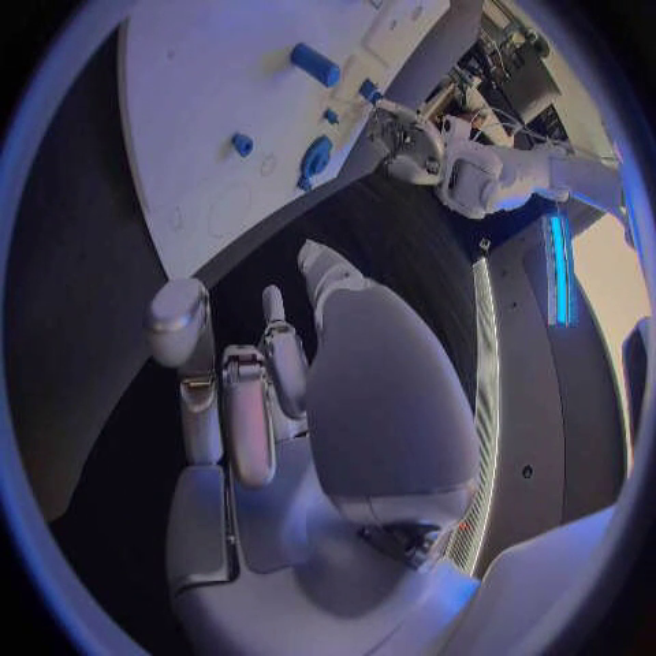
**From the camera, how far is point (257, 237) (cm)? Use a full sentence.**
In camera coordinates, point (257, 237) has a depth of 31 centimeters.

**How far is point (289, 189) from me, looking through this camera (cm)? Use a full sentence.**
Measured from the camera, point (289, 189) is 26 centimeters away.

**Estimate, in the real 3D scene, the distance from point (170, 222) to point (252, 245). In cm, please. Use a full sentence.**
The straight-line distance between point (170, 222) and point (252, 245) is 20 centimeters.

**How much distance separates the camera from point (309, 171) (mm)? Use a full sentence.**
Point (309, 171) sits 248 millimeters from the camera.

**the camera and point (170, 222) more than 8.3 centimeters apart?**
Yes

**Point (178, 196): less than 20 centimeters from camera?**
Yes

